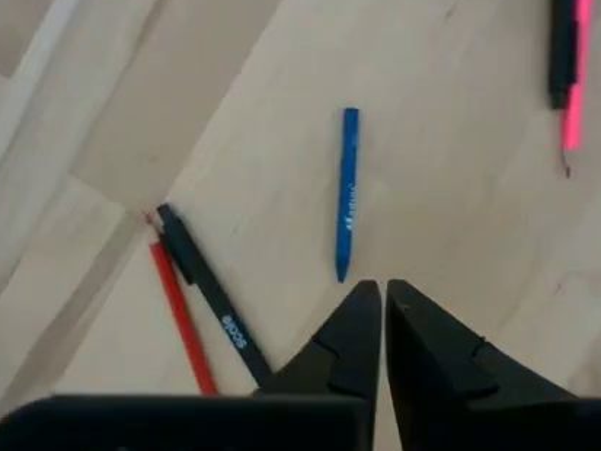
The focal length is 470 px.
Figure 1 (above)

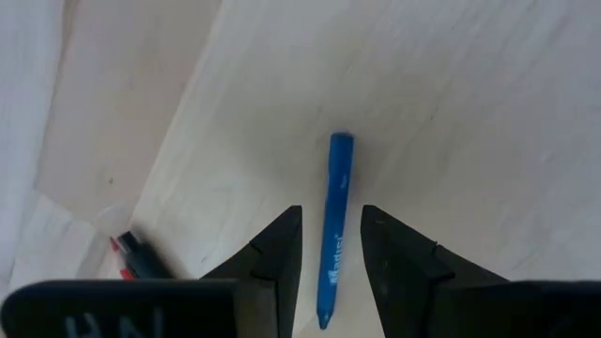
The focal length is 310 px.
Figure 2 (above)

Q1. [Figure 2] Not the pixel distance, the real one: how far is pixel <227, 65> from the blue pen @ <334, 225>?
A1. 6.9 cm

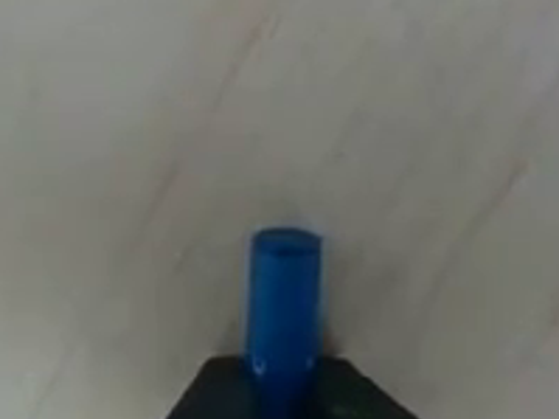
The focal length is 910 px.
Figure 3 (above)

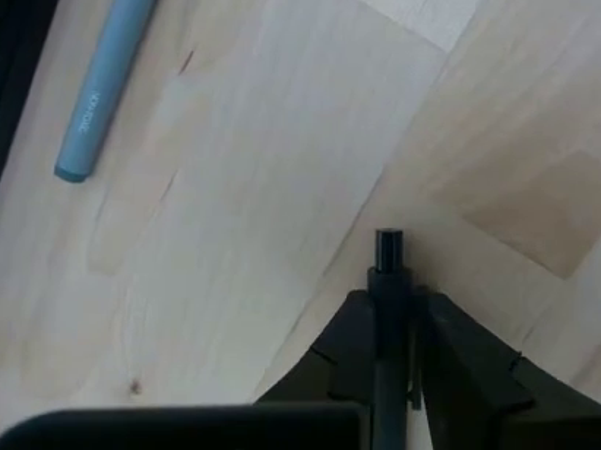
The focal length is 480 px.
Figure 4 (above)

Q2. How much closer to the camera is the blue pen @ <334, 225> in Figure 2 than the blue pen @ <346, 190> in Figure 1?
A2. 12.5 cm

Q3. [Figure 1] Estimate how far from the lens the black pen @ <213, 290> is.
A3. 24.4 cm

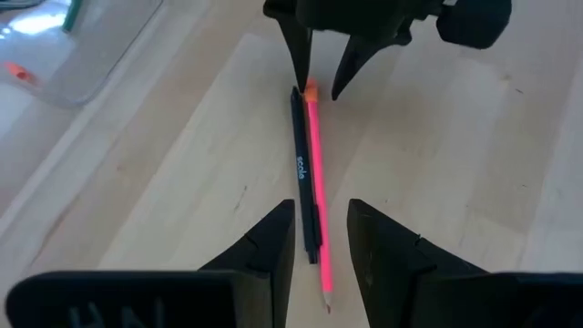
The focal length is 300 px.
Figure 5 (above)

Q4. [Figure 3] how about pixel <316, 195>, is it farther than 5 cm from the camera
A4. Yes

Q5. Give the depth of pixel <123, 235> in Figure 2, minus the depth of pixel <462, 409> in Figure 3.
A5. 3.5 cm

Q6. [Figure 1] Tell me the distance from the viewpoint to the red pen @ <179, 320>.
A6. 24.8 cm

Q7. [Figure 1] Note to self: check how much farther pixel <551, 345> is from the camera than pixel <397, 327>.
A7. 15.9 cm

